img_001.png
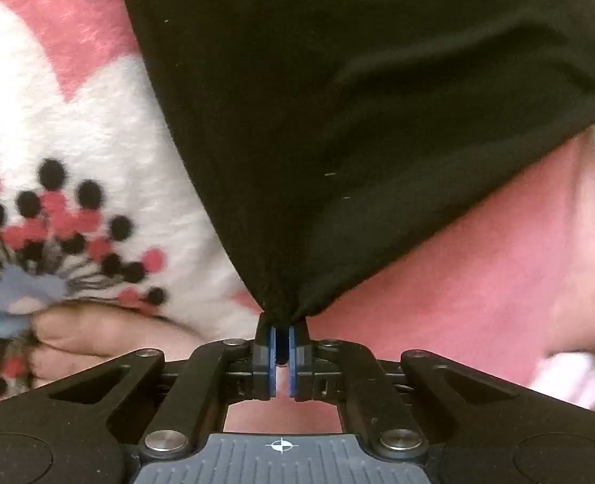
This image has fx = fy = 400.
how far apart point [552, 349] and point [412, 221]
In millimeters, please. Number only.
258

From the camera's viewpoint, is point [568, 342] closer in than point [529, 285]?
No.

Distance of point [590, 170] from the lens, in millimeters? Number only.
293

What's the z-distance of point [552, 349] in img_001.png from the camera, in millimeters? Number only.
317

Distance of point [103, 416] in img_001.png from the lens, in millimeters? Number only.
63

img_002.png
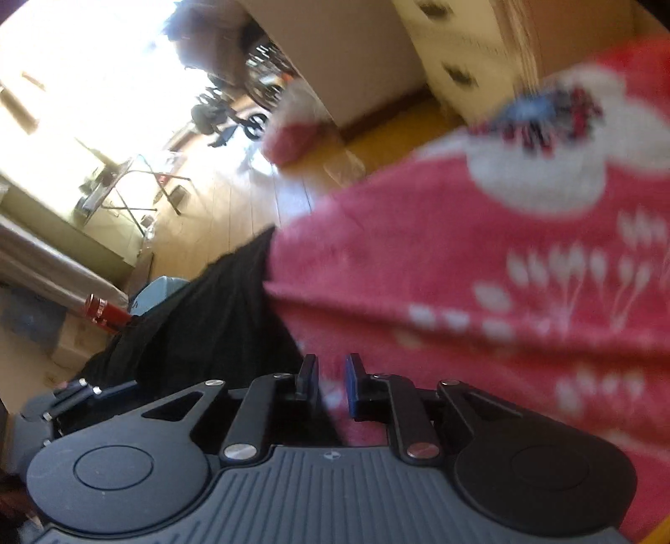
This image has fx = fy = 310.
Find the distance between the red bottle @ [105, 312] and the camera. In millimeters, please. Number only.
671

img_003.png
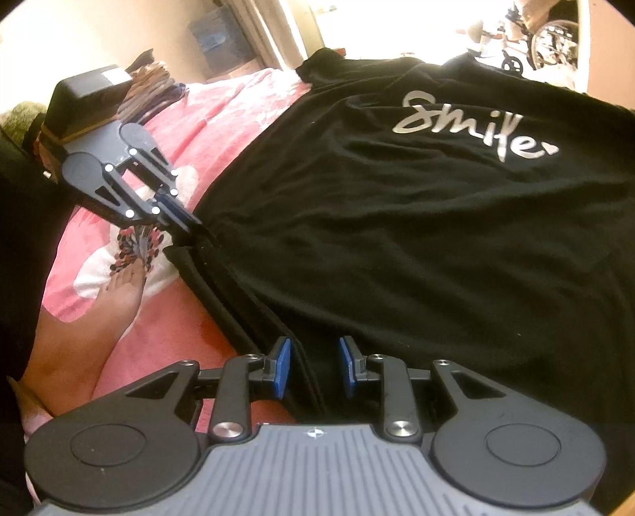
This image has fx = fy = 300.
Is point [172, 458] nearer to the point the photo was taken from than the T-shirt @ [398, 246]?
Yes.

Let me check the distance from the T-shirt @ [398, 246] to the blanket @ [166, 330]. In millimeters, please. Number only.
206

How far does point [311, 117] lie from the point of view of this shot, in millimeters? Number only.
327

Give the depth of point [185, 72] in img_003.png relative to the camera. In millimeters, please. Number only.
1309

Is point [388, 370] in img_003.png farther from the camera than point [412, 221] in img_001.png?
No.

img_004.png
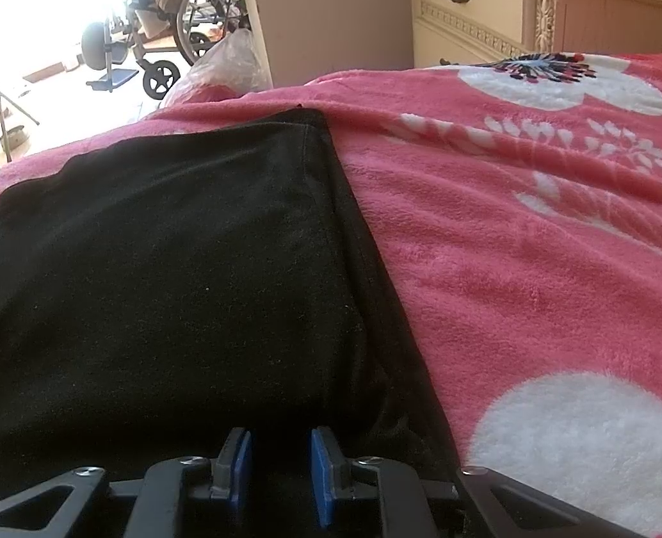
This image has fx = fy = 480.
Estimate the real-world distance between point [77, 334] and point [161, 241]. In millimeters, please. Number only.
59

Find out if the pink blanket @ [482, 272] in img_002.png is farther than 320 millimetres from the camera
No.

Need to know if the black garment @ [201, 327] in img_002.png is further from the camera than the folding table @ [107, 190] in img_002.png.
No.

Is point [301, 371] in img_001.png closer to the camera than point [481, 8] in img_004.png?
Yes.

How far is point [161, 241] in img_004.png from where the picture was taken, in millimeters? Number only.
213

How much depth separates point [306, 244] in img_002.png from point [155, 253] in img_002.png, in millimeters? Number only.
1366

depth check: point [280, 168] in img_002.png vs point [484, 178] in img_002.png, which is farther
point [280, 168] in img_002.png

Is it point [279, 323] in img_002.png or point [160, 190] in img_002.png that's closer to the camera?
point [279, 323] in img_002.png

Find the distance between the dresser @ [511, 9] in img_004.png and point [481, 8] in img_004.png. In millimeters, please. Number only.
97

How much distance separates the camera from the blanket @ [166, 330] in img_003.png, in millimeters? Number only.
238

